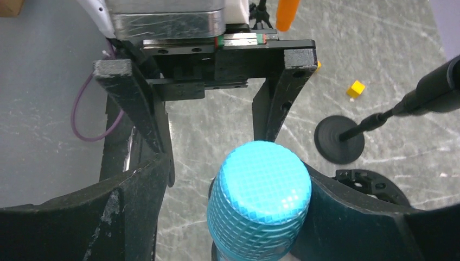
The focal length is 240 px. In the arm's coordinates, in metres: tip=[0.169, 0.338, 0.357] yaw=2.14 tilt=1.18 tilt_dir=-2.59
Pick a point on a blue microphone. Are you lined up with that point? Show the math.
Blue microphone: at (261, 192)
Going straight down, the gripper lands at: (224, 190)
Gap right in the picture: about 0.014 m
Gap up in the picture: about -0.023 m
Picture right, in the arm's axes = (cos(yaw), sin(yaw)) = (cos(2.14), sin(2.14)) = (-0.539, 0.842)
Picture up, in the arm's axes = (-sin(yaw), cos(yaw)) = (-0.842, -0.539)
Move = gap right * picture right + gap up * picture up = 0.014 * (-0.539, 0.842) + (-0.023) * (-0.842, -0.539) = (0.012, 0.024) m
Target = tip + move = (0.169, 0.338) + (0.012, 0.024) = (0.181, 0.362) m
Length of the move = sqrt(0.012^2 + 0.024^2) = 0.027 m
Lined up (within 0.02 m)? 0.027 >= 0.02, so no
